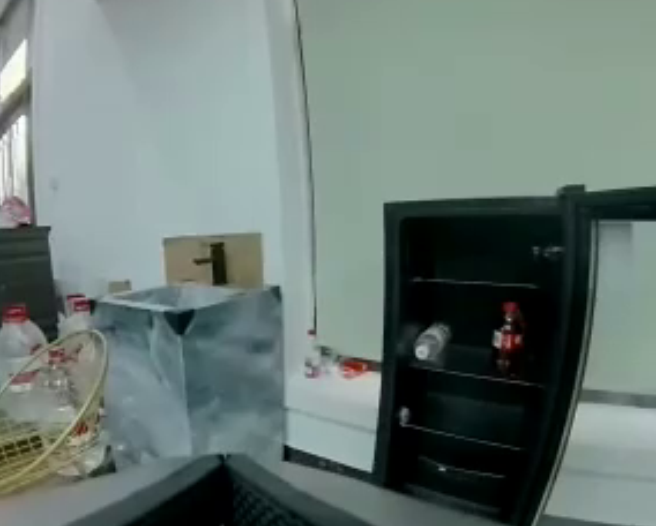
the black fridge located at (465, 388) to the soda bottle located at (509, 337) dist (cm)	30.1
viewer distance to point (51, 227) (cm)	213.0
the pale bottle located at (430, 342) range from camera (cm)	87.9
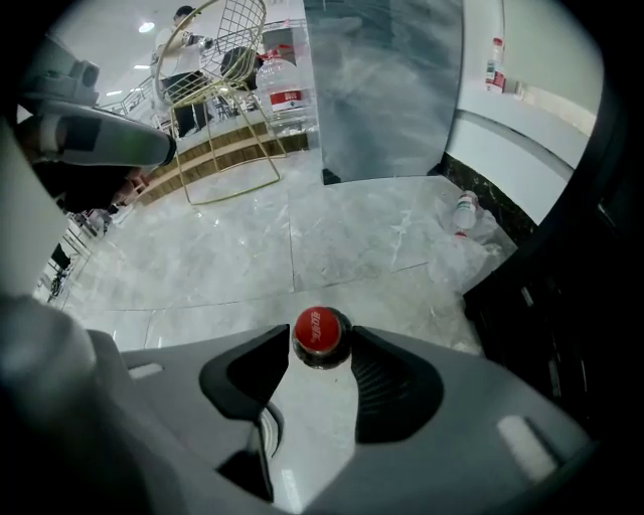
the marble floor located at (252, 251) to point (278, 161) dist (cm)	63.1
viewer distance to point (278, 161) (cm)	74.4
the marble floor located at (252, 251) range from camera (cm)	36.0
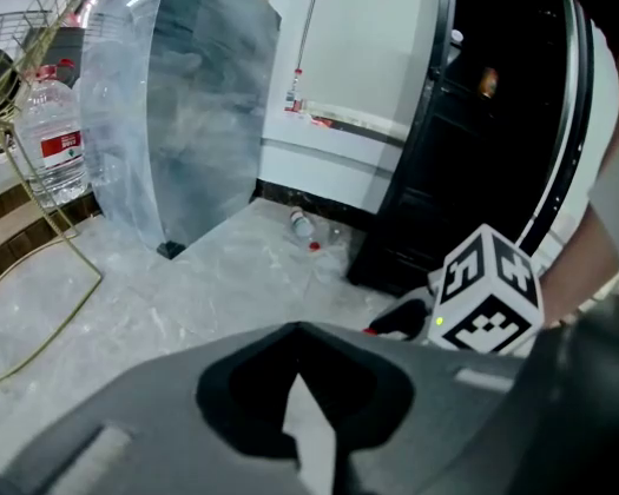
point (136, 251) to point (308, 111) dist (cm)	95.6
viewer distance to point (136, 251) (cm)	38.8
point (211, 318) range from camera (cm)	33.6
